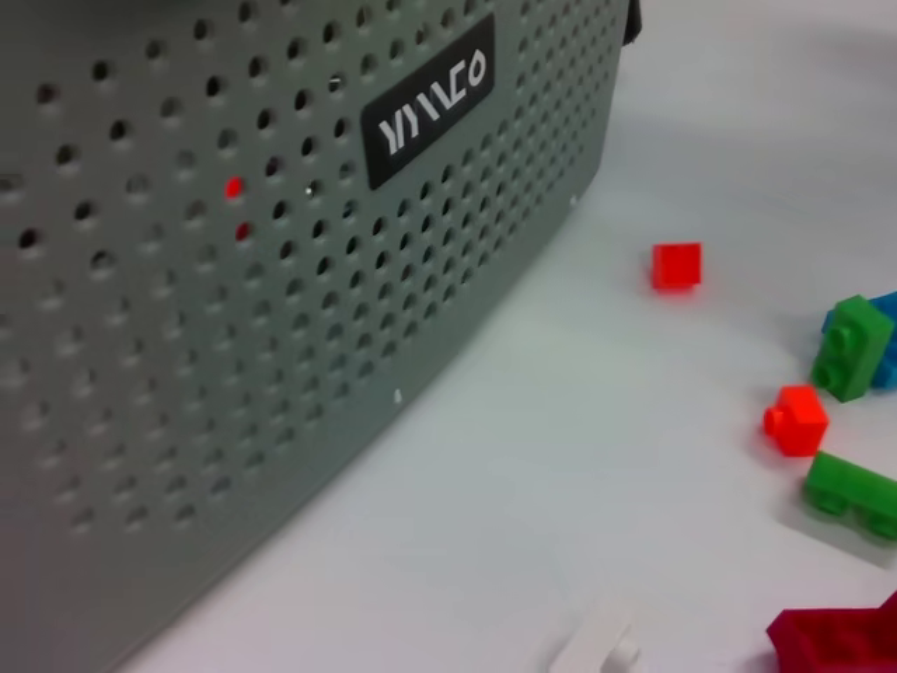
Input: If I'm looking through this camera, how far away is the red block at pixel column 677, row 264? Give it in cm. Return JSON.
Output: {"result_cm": 31.7}
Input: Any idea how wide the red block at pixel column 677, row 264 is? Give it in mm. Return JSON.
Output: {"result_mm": 18}
